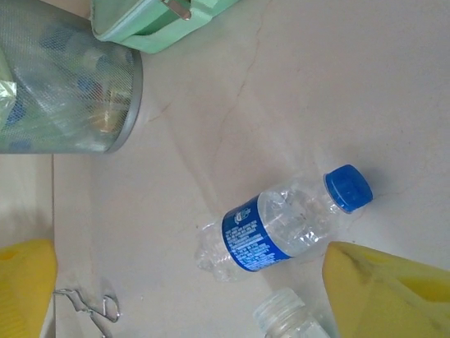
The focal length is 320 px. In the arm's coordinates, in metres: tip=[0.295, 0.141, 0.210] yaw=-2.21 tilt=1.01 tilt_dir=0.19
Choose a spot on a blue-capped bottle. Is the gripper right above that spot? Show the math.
Blue-capped bottle: pixel (286, 223)
Going straight down, the gripper lands at: (406, 217)
Error right in the picture ≈ -0.064 m
Error up in the picture ≈ -0.006 m
Picture right, in the arm's axes = (cos(yaw), sin(yaw)) = (cos(-2.21), sin(-2.21)) = (-0.597, -0.803)
Picture up, in the arm's axes = (-sin(yaw), cos(yaw)) = (0.803, -0.597)
Move = error right · picture right + error up · picture up = -0.064 · (-0.597, -0.803) + (-0.006) · (0.803, -0.597) = (0.033, 0.055) m
Target = tip + move = (0.295, 0.141) + (0.033, 0.055) = (0.328, 0.196) m
Length of the move = √(0.033² + 0.055²) = 0.064 m
Lined up (within 0.02 m)? 0.064 ≥ 0.02, so no
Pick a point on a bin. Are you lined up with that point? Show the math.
Bin: pixel (65, 84)
Going straight down, the gripper lands at: (406, 217)
Error right in the picture ≈ -0.329 m
Error up in the picture ≈ 0.148 m
Picture right, in the arm's axes = (cos(yaw), sin(yaw)) = (cos(-2.21), sin(-2.21)) = (-0.597, -0.803)
Picture up, in the arm's axes = (-sin(yaw), cos(yaw)) = (0.803, -0.597)
Move = error right · picture right + error up · picture up = -0.329 · (-0.597, -0.803) + 0.148 · (0.803, -0.597) = (0.315, 0.176) m
Target = tip + move = (0.295, 0.141) + (0.315, 0.176) = (0.610, 0.317) m
Length of the move = √(0.315² + 0.176²) = 0.361 m
Lined up (within 0.02 m)? 0.361 ≥ 0.02, so no
